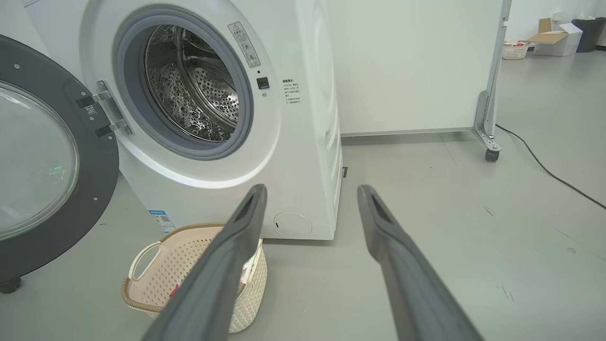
- pixel column 531, row 13 distance from lens: 86 in
- pixel column 138, row 248 distance from lens: 33 in
- pixel column 96, row 69 distance from lens: 21 in
- pixel column 330, row 283 distance from lens: 24 in
- pixel column 39, row 107 distance from lens: 17 in
- pixel column 322, row 167 distance from lens: 22 in
- pixel column 84, row 117 depth estimate: 20 in
- point-to-point distance pixel column 322, row 167–pixel column 531, row 13: 131 in
